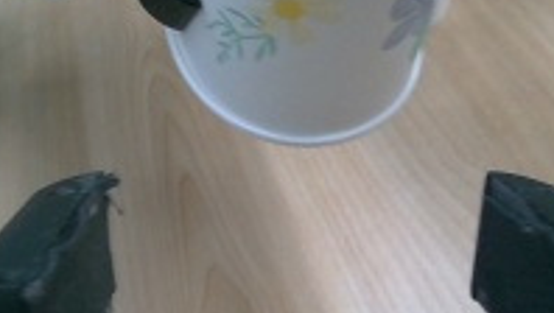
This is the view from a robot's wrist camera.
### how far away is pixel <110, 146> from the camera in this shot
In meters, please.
approximately 0.323 m

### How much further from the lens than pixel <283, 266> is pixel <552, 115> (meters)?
approximately 0.047 m

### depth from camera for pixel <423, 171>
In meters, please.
approximately 0.286 m

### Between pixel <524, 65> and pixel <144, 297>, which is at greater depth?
pixel <524, 65>

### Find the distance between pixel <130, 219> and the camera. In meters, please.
approximately 0.285 m

